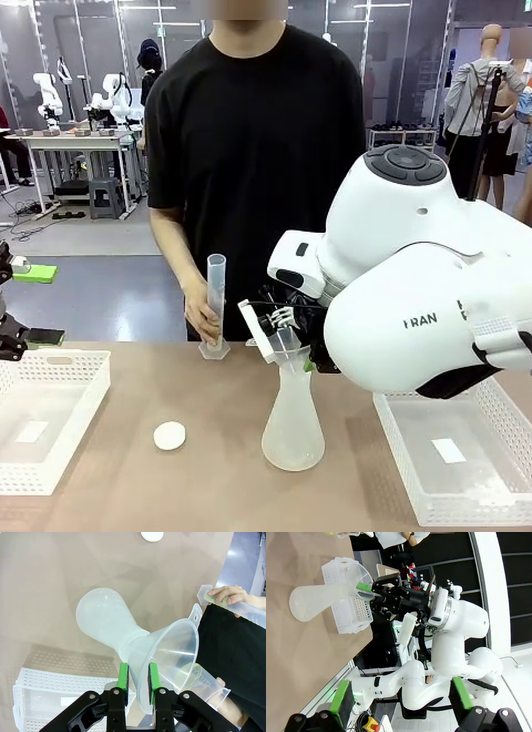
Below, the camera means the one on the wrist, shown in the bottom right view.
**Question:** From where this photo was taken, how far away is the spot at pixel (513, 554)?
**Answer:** approximately 364 cm

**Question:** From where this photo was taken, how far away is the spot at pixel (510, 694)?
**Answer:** approximately 284 cm

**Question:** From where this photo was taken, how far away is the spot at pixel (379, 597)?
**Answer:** approximately 43 cm

